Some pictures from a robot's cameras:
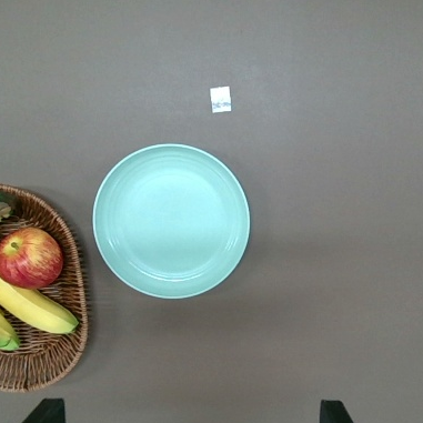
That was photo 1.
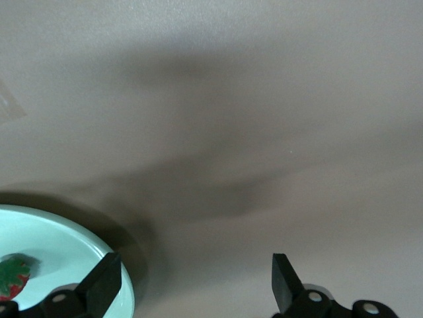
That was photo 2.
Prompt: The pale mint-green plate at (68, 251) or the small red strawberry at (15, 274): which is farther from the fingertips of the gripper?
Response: The small red strawberry

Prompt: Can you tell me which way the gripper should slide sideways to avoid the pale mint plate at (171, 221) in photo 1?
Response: Right

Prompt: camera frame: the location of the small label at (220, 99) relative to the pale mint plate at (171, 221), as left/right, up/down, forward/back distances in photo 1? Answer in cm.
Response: 6.4 cm right; 15.2 cm up; 2.6 cm back

